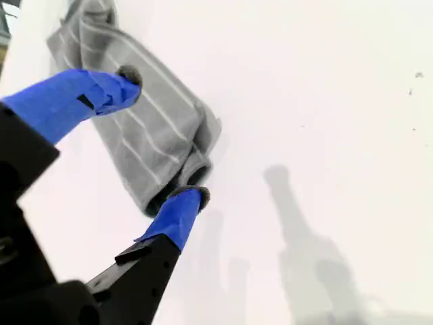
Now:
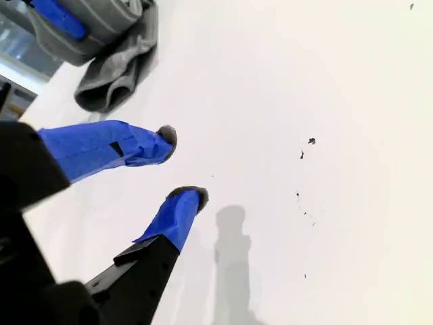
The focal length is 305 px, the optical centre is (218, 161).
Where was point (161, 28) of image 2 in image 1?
out of view
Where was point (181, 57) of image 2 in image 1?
out of view
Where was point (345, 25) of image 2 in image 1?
out of view
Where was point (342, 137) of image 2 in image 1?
out of view
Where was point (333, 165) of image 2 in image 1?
out of view
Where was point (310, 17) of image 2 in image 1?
out of view
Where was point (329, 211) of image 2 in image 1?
out of view
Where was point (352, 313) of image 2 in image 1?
out of view
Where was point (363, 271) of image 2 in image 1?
out of view
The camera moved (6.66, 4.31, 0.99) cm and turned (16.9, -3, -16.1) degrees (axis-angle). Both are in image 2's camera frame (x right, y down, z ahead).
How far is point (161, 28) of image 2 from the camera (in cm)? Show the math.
Same point in image 1: out of view, so can't triangulate
Estimated depth ≈ 37.6 cm
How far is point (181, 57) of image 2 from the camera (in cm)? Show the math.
Same point in image 1: out of view, so can't triangulate
Estimated depth ≈ 30.4 cm
